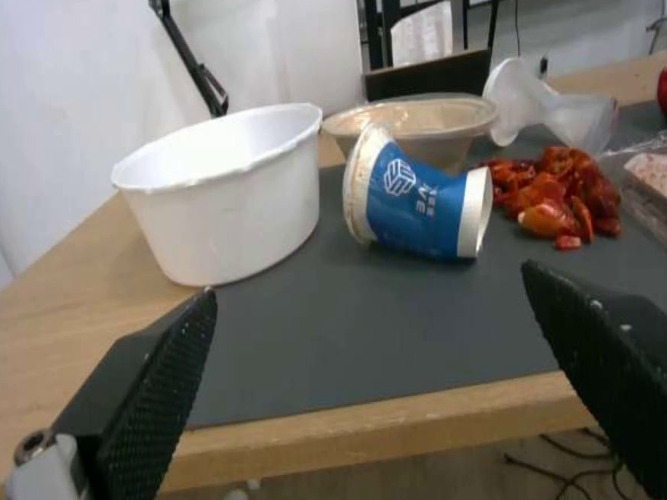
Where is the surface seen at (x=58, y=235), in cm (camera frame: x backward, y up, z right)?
(-93.7, 2.8, -70.2)

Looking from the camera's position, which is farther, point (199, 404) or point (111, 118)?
point (111, 118)

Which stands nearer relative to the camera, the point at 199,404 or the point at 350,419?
the point at 350,419

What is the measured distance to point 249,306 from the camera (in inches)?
13.30

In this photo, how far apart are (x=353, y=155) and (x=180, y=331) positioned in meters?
0.247

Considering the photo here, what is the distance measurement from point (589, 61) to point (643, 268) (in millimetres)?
3209

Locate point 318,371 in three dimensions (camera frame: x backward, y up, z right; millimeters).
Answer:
(-260, -64, -11)

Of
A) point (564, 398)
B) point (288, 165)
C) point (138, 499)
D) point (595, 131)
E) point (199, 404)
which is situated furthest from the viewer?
point (595, 131)

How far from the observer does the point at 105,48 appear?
780 mm

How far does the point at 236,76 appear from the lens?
796 millimetres

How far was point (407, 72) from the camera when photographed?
677mm

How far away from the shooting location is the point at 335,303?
315 mm

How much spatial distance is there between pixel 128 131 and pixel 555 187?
857 mm

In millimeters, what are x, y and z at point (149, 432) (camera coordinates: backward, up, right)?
(-83, -31, -42)

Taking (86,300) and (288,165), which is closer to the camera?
(288,165)

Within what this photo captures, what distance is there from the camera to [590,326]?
0.088m

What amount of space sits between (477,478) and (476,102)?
2.779 feet

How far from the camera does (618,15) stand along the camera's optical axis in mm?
2660

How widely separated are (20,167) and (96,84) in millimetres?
266

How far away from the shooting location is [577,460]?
984 mm

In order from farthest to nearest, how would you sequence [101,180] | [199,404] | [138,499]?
[101,180] > [199,404] > [138,499]

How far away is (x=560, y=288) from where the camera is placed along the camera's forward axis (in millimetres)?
100

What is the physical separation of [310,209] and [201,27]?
534mm
